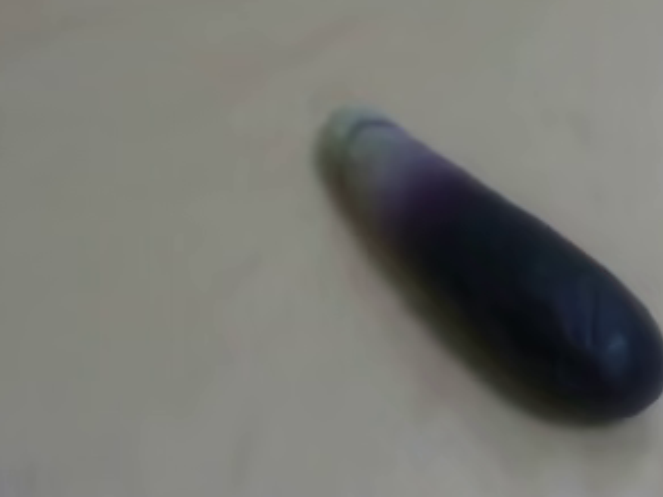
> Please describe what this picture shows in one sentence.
A dark purple eggplant with a pale green end lies on a plain, light-coloured surface.
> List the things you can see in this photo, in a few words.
An eggplant on a pale surface
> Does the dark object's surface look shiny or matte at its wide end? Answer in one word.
Shiny
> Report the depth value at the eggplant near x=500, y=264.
About 420 mm
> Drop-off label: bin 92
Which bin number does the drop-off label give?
The label gives bin 92.
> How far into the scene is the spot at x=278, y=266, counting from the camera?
About 462 mm
